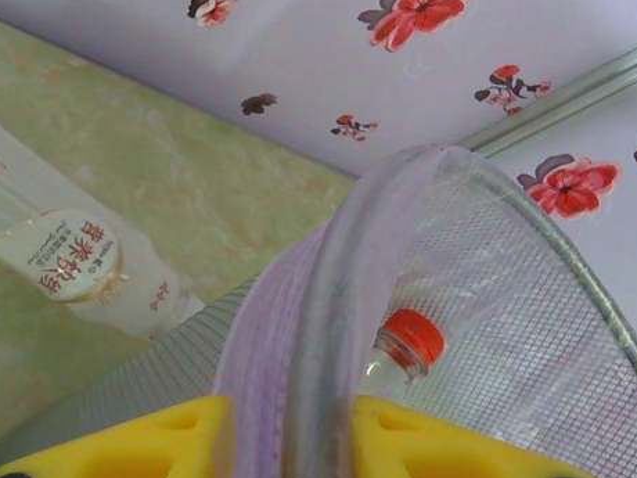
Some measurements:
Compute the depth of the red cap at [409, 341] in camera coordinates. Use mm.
approx. 282 millimetres
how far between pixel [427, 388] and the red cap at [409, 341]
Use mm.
approx. 26 millimetres
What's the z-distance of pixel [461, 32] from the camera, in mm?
approx. 564 millimetres
